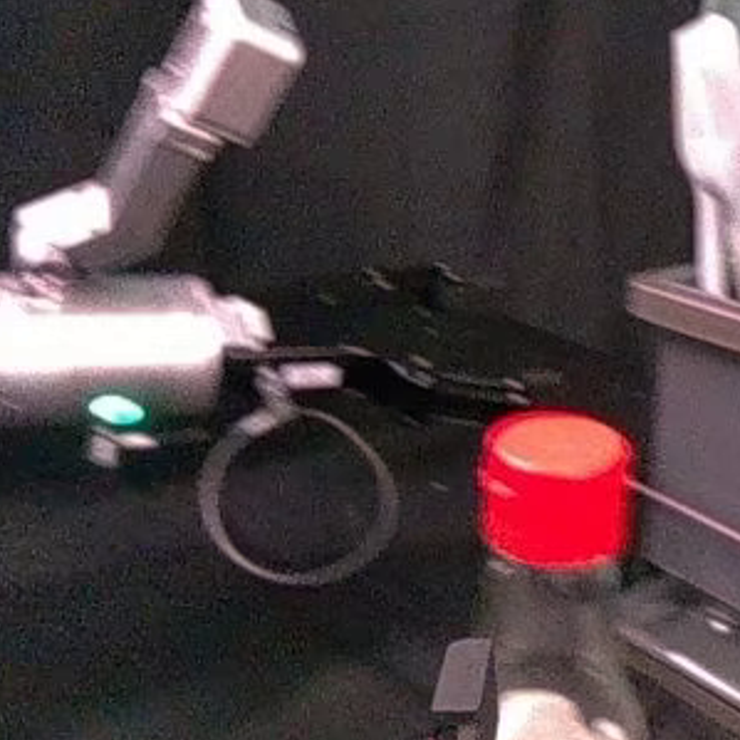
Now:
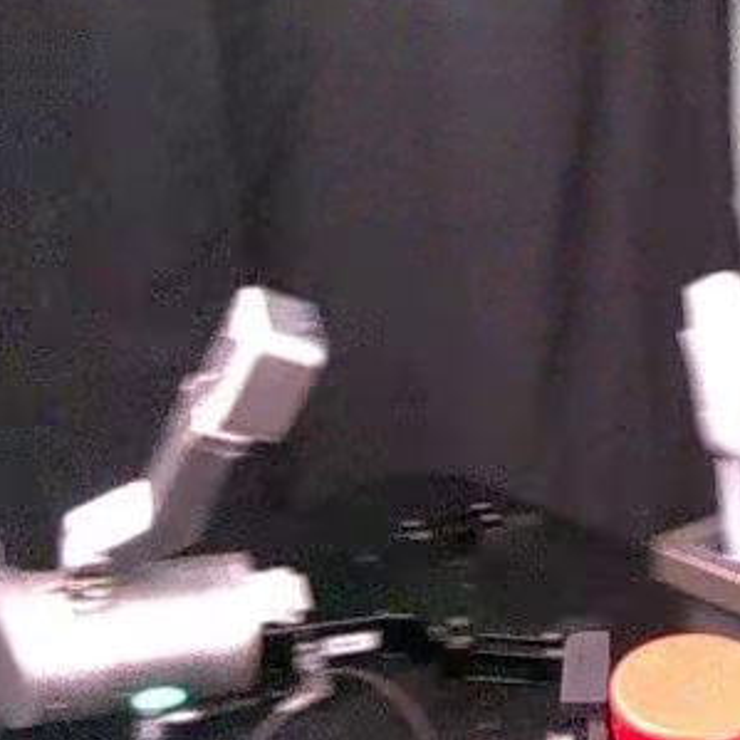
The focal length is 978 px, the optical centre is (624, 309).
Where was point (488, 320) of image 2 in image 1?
[442, 118]
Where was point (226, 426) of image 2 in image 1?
[196, 120]
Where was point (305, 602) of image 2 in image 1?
[266, 333]
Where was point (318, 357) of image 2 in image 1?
[294, 57]
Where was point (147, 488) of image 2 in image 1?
[105, 188]
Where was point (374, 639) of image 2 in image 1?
[335, 376]
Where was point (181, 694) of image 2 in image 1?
[140, 410]
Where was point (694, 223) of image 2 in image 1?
[658, 36]
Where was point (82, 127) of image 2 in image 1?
out of view
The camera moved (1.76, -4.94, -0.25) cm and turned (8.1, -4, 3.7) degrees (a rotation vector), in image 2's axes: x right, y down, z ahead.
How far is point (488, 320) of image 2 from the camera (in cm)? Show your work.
In image 1: (442, 118)
Lens distortion: small
Without the rotation = (442, 118) rotated by (-8.1, 4, -3.7) degrees = (507, 269)
Shift in y = 269 - 320 = -51 px
Pixels from centre = 269 - 309 = -40 px
Depth = (focal length * move down - pixels from centre * move ahead) / shift = (978 * (-4.94) - (-40) * (-0.25)) / (-51) = (-4831.32 - 10) / (-51) = -4841.32 / (-51) = 94.9 cm
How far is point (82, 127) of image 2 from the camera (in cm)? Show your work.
In image 1: out of view, so can't triangulate
Estimated depth: about 72.3 cm
